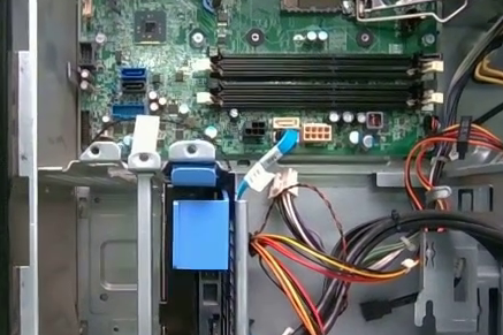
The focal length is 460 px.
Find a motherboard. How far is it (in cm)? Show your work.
Position in the image: (226, 32)
Edges: (79, 43), (436, 43)
Size in the image = 436 − 79 = 357 px
Actual size ≈ 24.9 cm
Distance from the camera = focal length × actual size ÷ size in the image = 460 × 24.9 ÷ 357 = 32.1 cm
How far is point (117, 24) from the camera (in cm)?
31.8
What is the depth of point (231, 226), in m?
0.186
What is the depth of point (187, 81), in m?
0.318
